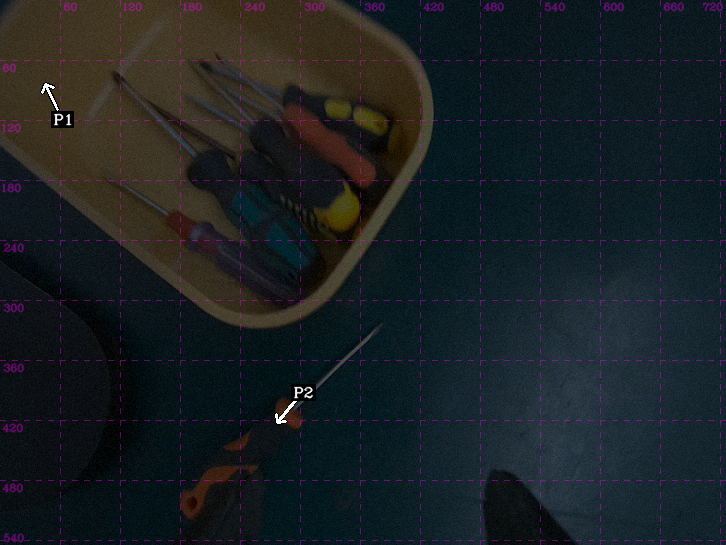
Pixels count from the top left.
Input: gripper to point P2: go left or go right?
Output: left
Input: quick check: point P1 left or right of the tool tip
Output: left
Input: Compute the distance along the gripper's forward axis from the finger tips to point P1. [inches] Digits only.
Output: 7.9
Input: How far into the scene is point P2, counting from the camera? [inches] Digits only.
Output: 8.5
